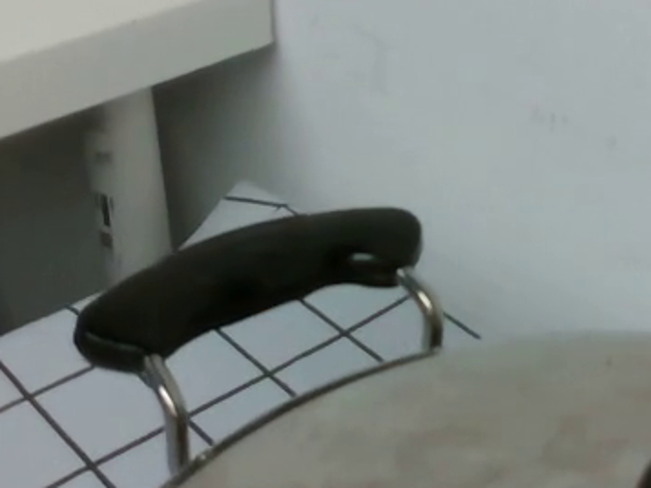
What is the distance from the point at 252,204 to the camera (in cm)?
56.9

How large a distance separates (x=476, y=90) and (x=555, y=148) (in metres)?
0.044

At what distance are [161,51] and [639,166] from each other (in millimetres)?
233

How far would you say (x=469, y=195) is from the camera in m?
0.484

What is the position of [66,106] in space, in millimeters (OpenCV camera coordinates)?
(-116, -61, 503)

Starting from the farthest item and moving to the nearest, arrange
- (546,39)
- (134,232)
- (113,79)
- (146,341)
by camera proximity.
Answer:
(134,232), (113,79), (546,39), (146,341)

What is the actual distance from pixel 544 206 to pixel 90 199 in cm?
31.2

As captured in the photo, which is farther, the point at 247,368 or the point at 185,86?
the point at 185,86

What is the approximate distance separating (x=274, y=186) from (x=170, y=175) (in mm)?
118

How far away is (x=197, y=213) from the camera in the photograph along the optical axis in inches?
27.53

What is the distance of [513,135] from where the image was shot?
0.453 meters

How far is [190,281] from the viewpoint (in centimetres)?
22.3

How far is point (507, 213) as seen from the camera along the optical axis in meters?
0.469

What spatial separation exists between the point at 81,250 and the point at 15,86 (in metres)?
0.240

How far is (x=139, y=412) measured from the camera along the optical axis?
0.423 m

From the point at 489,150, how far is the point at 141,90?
8.00 inches

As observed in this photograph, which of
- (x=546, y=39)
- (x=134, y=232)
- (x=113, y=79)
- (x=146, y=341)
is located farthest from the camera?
(x=134, y=232)

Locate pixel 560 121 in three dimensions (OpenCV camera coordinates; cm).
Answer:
(9.2, -4.8, 43.1)

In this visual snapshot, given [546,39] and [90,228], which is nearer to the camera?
[546,39]

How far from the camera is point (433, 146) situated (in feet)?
1.613

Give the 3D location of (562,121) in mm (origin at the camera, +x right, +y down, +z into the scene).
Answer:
(93, -48, 430)

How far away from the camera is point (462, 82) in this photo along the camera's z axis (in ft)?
1.528

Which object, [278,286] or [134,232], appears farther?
[134,232]
